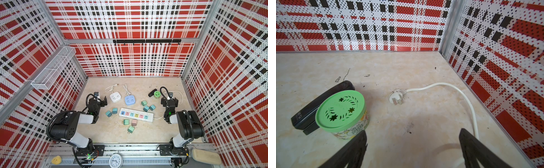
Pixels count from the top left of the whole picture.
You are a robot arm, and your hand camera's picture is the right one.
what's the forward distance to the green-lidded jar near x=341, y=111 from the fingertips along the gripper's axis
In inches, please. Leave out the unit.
2.1
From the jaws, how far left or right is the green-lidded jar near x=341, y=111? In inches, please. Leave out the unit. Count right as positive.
-4.4
